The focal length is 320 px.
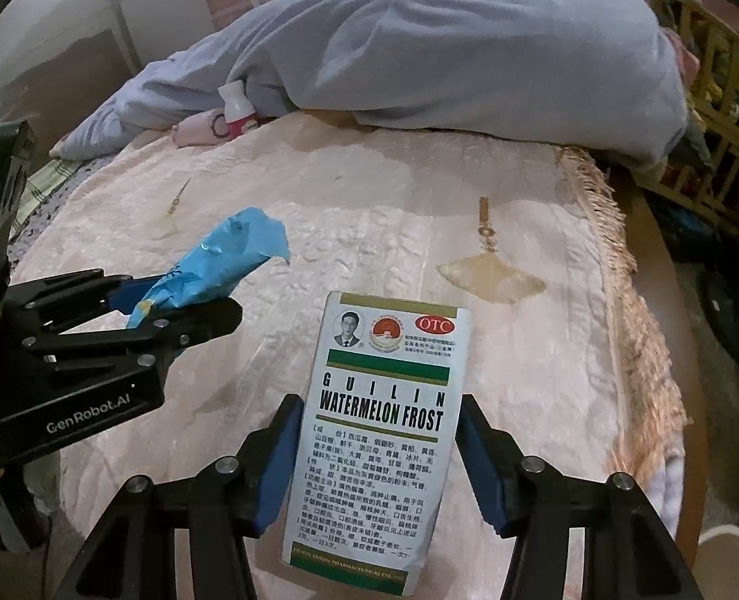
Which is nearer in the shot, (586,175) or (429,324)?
(429,324)

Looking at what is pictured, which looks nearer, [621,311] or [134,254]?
[621,311]

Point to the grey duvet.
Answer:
(475, 49)

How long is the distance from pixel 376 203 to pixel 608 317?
0.671ft

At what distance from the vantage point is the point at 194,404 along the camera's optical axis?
18.8 cm

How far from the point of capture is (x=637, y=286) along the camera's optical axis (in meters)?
0.181

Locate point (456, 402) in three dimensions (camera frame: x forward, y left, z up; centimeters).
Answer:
(9.8, -2.8, -3.3)

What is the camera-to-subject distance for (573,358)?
0.512ft

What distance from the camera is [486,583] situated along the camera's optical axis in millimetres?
95

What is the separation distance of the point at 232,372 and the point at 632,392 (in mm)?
247

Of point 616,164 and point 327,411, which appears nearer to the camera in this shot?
point 327,411

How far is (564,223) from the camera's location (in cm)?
20.3

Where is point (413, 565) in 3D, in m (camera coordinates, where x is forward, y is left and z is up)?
(0.078, -0.014, -0.086)

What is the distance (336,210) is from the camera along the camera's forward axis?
0.283m

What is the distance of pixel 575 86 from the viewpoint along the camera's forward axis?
6.72 inches

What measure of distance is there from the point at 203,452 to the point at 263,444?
119 mm

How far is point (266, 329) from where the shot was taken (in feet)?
0.719

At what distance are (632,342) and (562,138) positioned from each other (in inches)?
7.35
